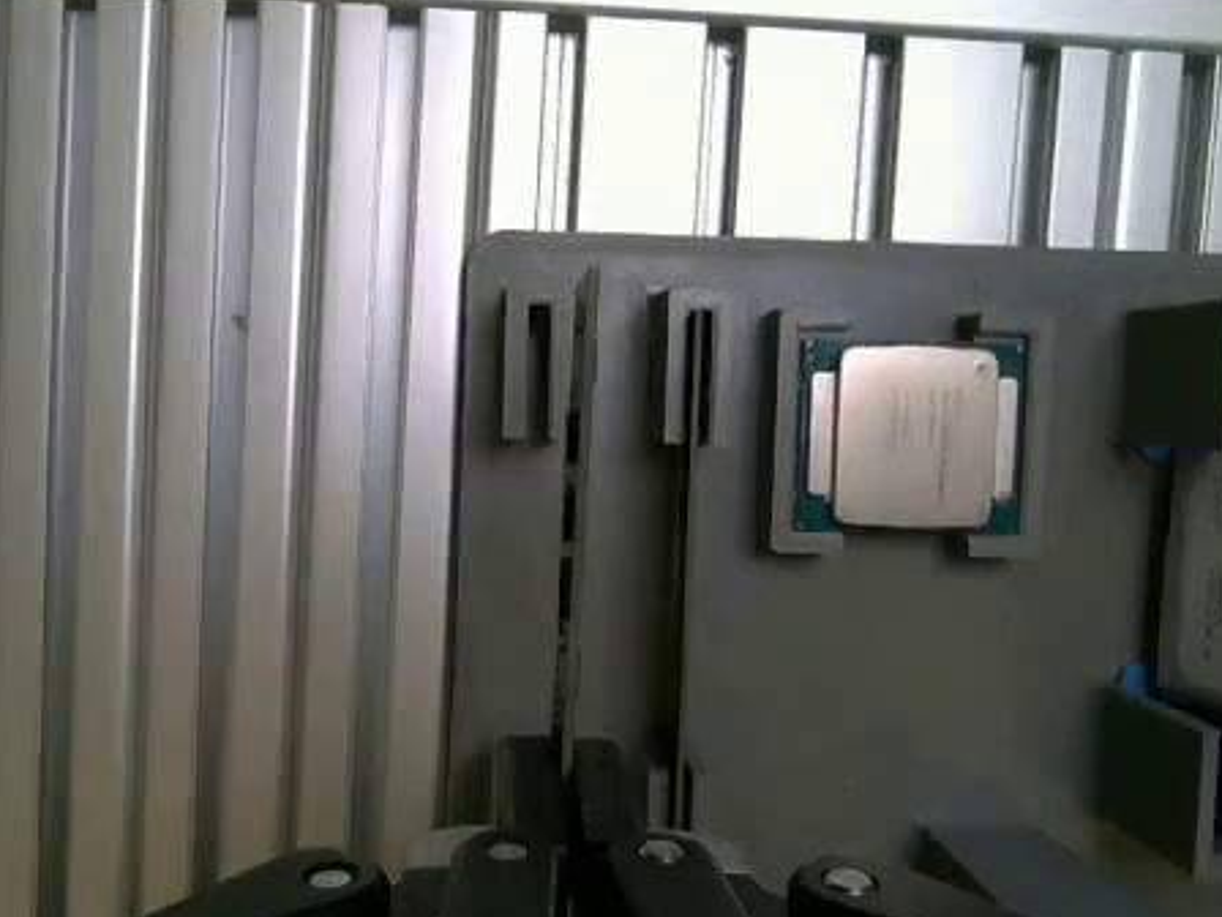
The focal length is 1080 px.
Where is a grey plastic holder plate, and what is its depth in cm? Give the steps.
Location: (882, 680)
Edge pixels: (459, 549), (1146, 575)
Size in pixels = sqrt((1146 - 459)^2 + (575 - 549)^2) = 687 px
Physical size: about 17.1 cm
Distance from the camera = focal length * physical size / size in pixels = 1080 * 17.1 / 687 = 26.9 cm
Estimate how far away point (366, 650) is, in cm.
27.3
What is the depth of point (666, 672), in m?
0.265
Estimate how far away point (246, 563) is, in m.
0.271
